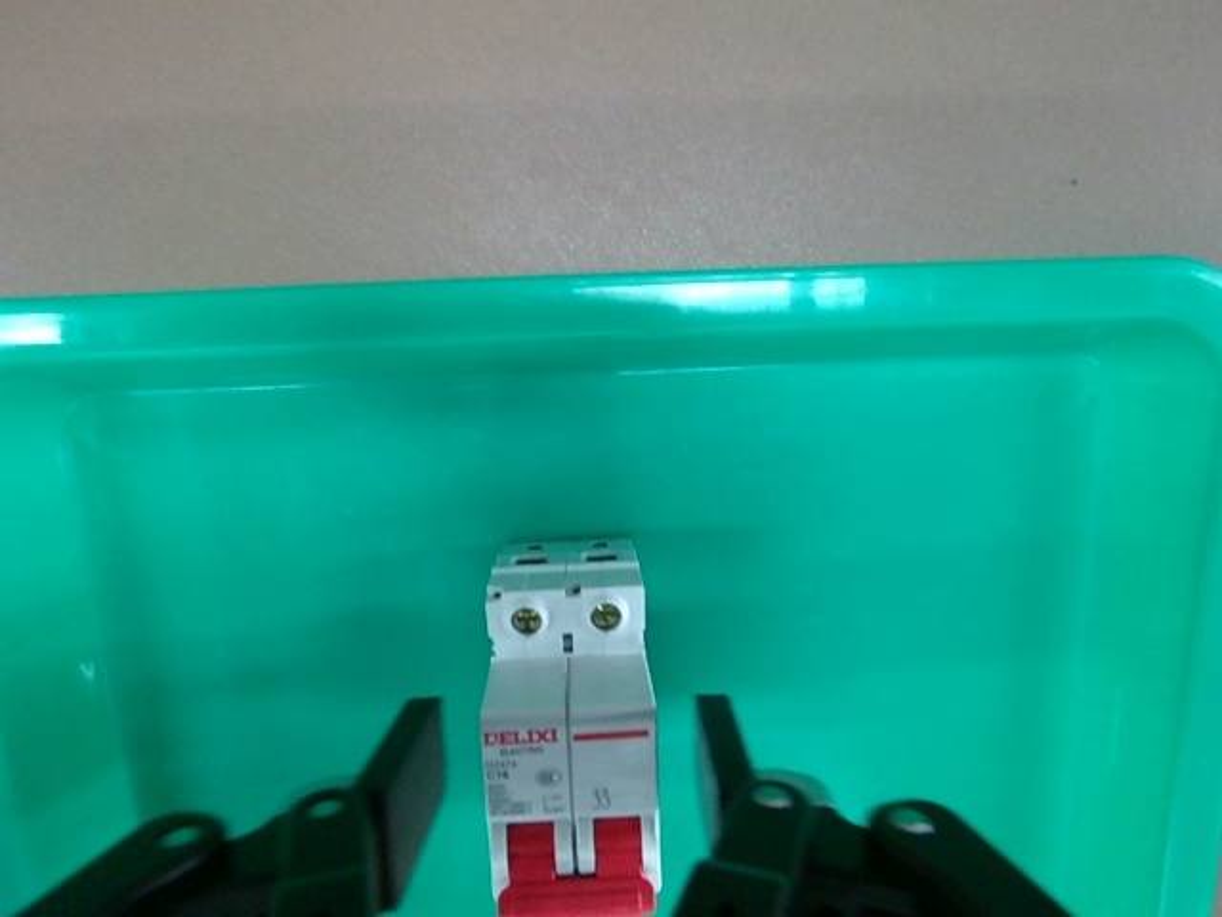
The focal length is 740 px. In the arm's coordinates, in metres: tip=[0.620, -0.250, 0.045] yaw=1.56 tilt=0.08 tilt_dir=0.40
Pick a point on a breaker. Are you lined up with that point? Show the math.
Breaker: pixel (569, 671)
Spot straight below the gripper: (566, 730)
Error right in the image ~ 0.001 m
Error up in the image ~ 0.014 m
Image right, in the arm's axes = (cos(yaw), sin(yaw)) = (cos(1.56), sin(1.56)) = (0.011, 1.000)
Image up, in the arm's axes = (-sin(yaw), cos(yaw)) = (-1.000, 0.011)
Move = error right * image right + error up * image up = 0.001 * (0.011, 1.000) + 0.014 * (-1.000, 0.011) = (-0.014, 0.001) m
Goal = tip + move = (0.620, -0.250) + (-0.014, 0.001) = (0.606, -0.249) m
Length of the move = sqrt((-0.014)**2 + 0.001**2) = 0.014 m
Lined up (within 0.02 m)? 0.014 < 0.02, so yes
